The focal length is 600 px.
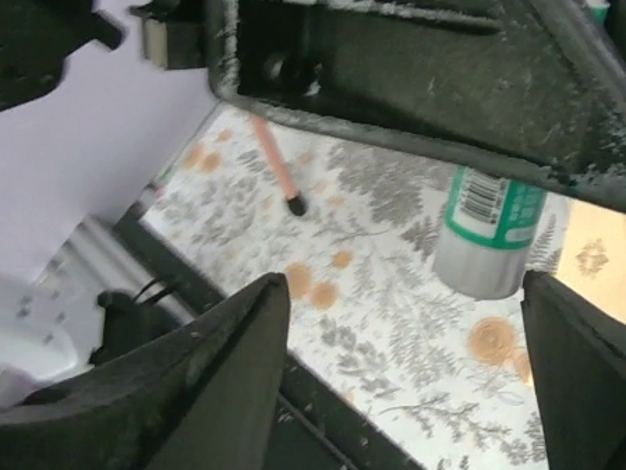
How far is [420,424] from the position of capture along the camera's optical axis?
49.3 centimetres

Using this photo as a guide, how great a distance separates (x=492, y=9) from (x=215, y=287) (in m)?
0.608

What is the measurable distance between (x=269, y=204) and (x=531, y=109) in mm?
596

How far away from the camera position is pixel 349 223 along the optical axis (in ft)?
2.003

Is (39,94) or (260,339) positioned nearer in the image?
(260,339)

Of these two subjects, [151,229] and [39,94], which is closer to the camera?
[39,94]

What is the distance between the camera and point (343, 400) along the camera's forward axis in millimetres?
542

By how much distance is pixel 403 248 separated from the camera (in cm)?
56.4

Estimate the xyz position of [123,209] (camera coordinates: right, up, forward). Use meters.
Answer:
(-0.258, 0.036, 0.884)

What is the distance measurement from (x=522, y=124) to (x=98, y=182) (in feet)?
2.670

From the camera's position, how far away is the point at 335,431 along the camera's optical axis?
53.5 centimetres

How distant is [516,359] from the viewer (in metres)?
0.468

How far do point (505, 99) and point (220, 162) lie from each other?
2.218 feet

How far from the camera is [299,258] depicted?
63.0 centimetres

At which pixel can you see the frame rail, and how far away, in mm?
(368,456), 509 mm

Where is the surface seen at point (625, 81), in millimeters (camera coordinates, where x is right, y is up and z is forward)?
(45, 22, 80)

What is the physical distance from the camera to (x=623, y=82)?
0.264 ft
